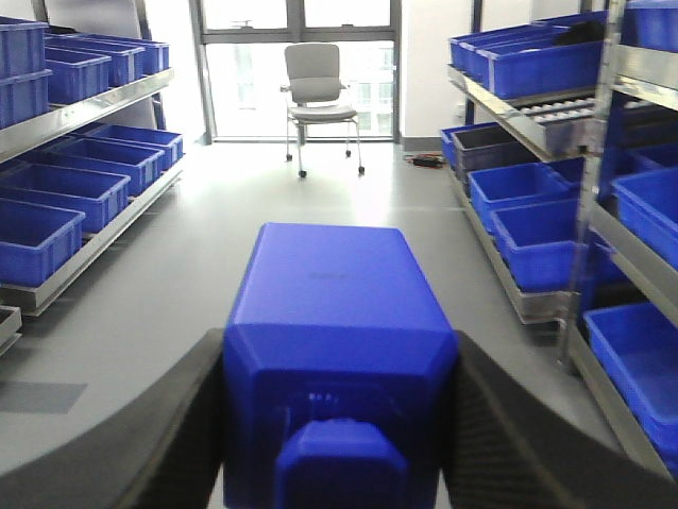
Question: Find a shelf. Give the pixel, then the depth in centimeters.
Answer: (539, 116), 170 centimeters

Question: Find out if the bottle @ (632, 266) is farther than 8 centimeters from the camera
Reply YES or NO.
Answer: Bottle not found

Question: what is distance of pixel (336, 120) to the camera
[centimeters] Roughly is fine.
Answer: 381 centimeters

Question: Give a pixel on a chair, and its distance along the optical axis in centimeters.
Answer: (318, 79), 403 centimeters

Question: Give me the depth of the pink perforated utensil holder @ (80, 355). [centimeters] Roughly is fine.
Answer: No pink perforated utensil holder in view

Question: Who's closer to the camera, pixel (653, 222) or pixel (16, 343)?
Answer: Pixel (653, 222)

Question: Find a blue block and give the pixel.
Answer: (339, 287)

